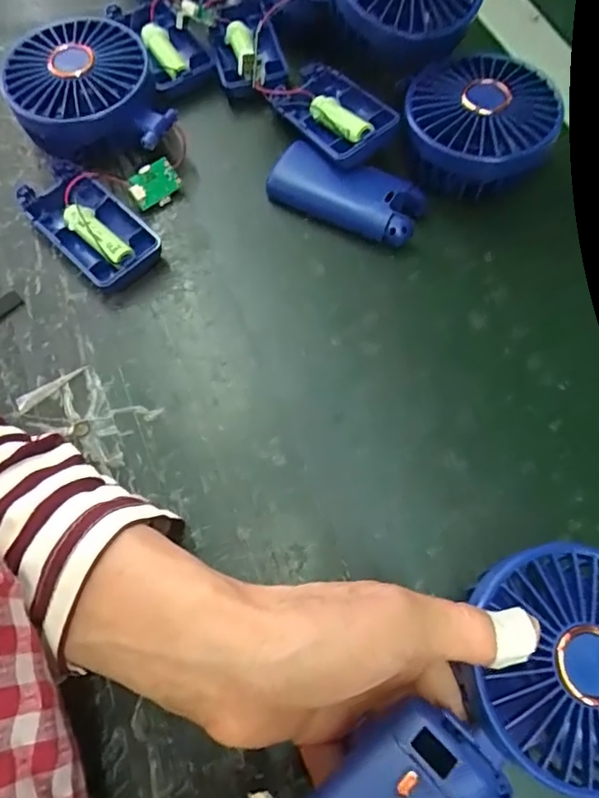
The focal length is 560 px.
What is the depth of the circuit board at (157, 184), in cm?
34.3
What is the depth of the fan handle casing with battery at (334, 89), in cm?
34.8
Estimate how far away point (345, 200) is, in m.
0.328
